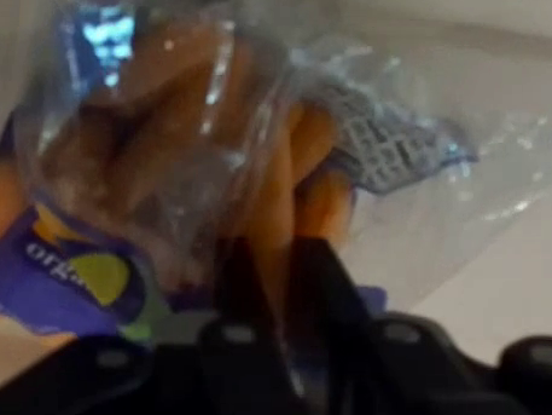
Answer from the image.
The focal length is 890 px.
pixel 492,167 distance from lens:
8.2 inches
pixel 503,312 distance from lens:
9.4 inches
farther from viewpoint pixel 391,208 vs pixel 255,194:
pixel 391,208
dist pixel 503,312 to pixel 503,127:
2.2 inches
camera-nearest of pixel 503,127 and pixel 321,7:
pixel 321,7
